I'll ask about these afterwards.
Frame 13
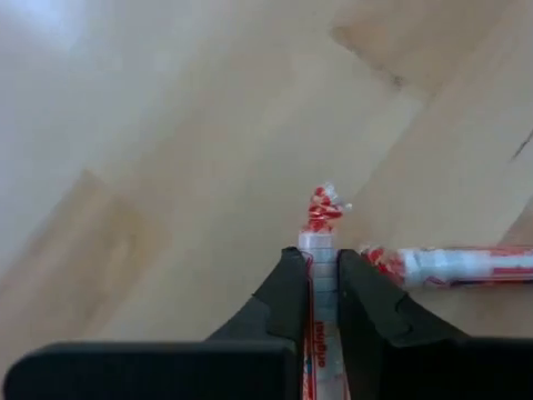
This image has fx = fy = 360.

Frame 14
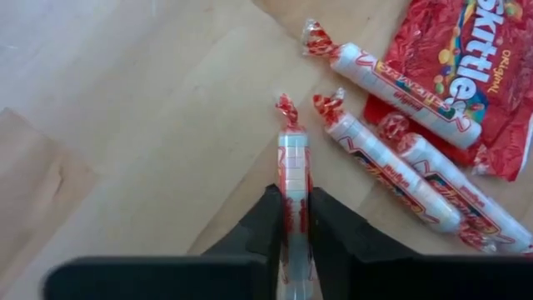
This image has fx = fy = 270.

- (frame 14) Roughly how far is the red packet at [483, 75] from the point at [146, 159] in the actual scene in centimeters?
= 14.2
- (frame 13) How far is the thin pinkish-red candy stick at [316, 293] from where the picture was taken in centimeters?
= 10.3
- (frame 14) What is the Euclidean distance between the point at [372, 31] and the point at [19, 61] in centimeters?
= 14.0
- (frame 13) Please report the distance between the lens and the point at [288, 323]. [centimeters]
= 6.5
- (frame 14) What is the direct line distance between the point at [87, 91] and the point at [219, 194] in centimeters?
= 6.4
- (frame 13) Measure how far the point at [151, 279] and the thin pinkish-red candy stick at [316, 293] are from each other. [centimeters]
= 6.0
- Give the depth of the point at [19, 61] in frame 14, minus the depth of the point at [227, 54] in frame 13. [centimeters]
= -3.3
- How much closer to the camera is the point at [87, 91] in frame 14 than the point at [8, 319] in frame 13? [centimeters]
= 3.1
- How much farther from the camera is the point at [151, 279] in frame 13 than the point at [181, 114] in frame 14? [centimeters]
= 2.1
